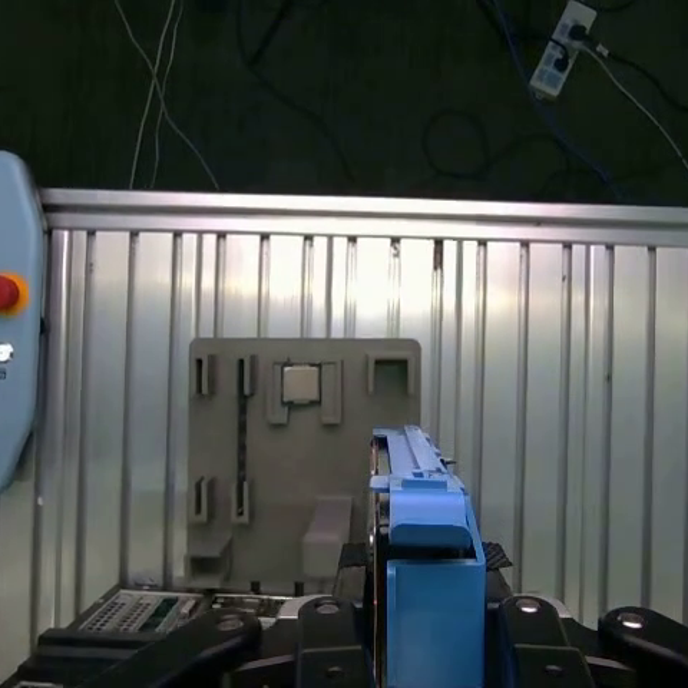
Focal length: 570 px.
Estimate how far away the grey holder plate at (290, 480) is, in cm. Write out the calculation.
Real span ≈ 21.8 cm
Edges: (303, 338), (303, 582)
Span in the image = 582 − 338 = 244 px
Distance = focal length × real span ÷ span in the image = 570 × 21.8 ÷ 244 = 50.9 cm
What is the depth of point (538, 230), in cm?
52.8
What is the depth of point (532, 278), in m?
0.53
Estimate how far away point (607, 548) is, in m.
0.53
